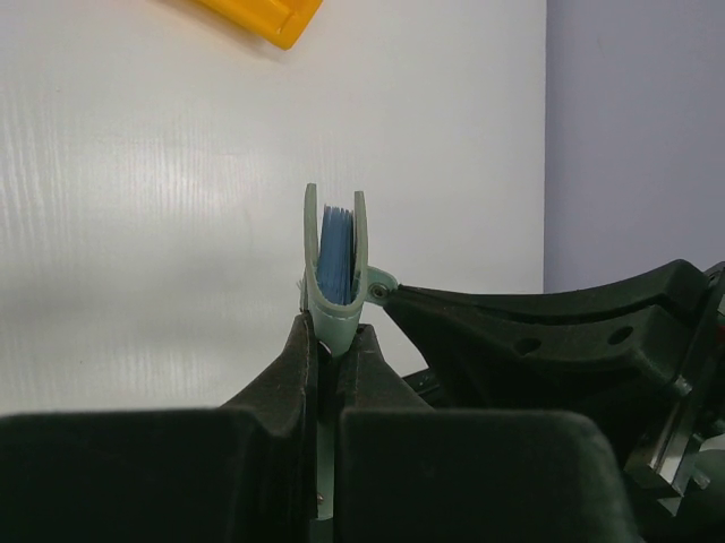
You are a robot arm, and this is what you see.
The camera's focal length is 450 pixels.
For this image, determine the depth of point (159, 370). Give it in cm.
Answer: 32.2 centimeters
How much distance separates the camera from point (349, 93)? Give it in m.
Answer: 0.431 meters
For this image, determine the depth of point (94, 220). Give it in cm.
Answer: 28.8 centimeters
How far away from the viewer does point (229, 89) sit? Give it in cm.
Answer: 34.7 centimeters
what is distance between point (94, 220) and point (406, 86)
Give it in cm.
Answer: 34.4 centimeters
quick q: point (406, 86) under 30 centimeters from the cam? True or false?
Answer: false
